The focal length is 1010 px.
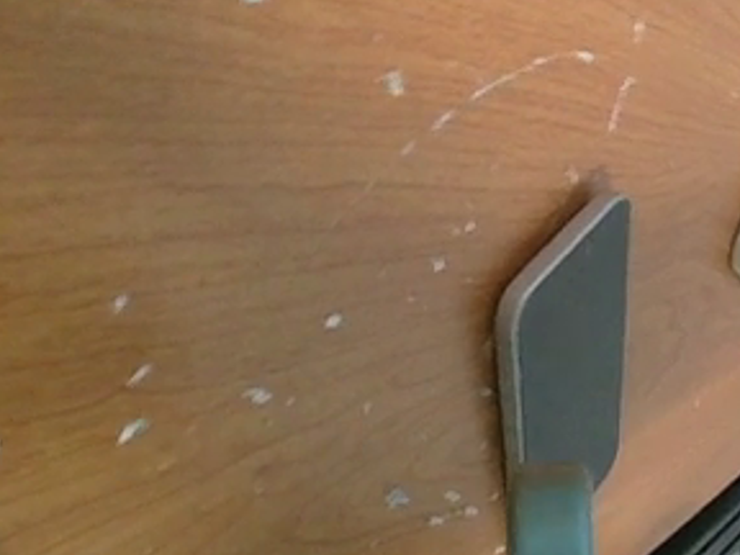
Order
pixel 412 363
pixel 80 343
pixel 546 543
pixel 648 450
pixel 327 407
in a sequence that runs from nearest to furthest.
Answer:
pixel 546 543 < pixel 80 343 < pixel 327 407 < pixel 412 363 < pixel 648 450

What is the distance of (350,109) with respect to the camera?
21.9 centimetres

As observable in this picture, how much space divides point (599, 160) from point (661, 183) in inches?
2.40

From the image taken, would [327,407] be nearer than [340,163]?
No

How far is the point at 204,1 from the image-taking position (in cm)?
18.0

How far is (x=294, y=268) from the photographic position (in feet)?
0.727

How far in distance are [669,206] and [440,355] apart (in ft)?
0.505

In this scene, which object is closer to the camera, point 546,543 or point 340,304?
point 546,543

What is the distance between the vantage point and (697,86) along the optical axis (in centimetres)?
37.2

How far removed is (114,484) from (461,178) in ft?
0.380

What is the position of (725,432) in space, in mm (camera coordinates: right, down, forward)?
(224, 98, 606)

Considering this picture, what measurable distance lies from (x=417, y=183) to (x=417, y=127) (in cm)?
1.5

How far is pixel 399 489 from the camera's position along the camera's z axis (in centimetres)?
28.9

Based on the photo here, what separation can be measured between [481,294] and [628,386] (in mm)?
157

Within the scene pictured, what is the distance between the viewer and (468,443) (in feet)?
1.036

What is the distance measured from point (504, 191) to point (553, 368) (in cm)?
7.3

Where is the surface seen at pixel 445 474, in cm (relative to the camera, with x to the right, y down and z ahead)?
(2.4, 6.1, 30.9)

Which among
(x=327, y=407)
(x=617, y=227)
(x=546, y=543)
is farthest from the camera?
(x=617, y=227)

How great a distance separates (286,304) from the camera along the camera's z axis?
22.3 cm

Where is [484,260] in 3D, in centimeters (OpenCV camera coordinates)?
(3.3, -0.5, 28.5)

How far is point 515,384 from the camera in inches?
12.17

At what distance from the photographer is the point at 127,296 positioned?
188mm
